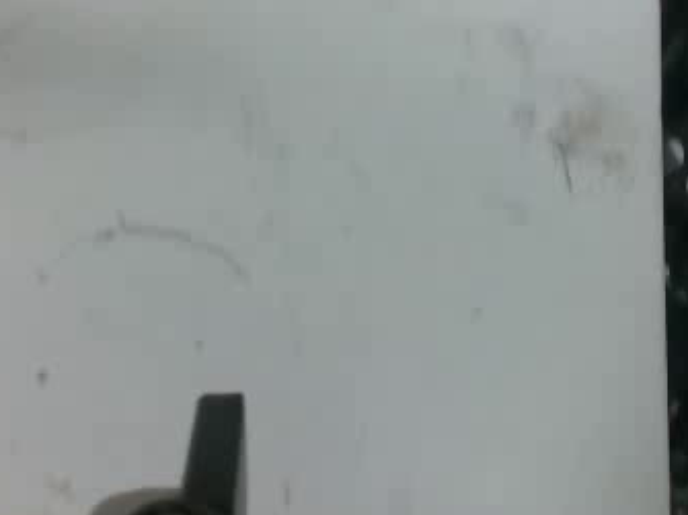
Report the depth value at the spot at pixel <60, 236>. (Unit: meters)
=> approx. 0.44 m
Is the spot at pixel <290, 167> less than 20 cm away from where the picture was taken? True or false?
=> false
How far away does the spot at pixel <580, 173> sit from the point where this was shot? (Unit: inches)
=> approx. 19 in
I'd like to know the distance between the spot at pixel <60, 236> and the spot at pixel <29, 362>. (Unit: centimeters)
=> approx. 5 cm
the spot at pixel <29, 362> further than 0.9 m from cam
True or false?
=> false
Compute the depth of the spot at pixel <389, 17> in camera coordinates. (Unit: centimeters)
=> approx. 47 cm
